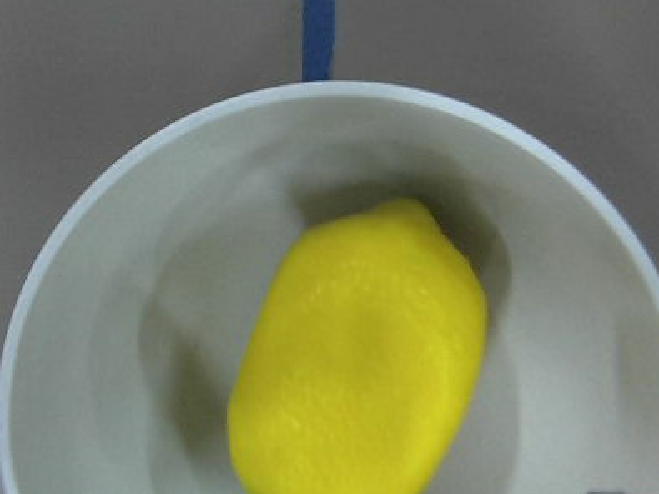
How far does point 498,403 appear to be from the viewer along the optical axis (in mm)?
231

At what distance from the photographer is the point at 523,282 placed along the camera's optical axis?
21.2 centimetres

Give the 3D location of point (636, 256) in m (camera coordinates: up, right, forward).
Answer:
(-0.002, 0.063, 0.164)

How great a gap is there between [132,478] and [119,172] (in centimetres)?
9.1

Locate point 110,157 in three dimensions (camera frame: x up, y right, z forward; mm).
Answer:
(28, -69, 240)

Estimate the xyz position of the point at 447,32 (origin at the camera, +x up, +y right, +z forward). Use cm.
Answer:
(6.4, 3.5, 23.4)

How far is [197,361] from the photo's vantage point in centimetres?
23.7

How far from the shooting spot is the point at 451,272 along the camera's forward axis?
0.621ft

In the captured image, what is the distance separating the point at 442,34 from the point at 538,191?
7.7 cm

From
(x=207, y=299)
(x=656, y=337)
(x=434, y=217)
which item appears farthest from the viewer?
(x=207, y=299)

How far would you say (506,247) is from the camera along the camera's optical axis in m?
0.21

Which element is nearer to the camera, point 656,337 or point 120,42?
point 656,337

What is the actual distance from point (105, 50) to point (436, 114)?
0.390 feet

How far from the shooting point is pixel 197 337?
23.8cm

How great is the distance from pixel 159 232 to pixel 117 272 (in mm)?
15

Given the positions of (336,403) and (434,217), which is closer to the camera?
(336,403)

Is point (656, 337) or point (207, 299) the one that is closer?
point (656, 337)

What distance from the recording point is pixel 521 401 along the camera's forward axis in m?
0.23

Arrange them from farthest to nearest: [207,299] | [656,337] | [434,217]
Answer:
[207,299], [434,217], [656,337]

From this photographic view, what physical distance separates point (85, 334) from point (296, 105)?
0.08m

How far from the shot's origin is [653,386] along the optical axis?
0.17 metres

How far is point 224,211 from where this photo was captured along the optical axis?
216 millimetres

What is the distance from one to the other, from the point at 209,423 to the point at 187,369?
0.02 m
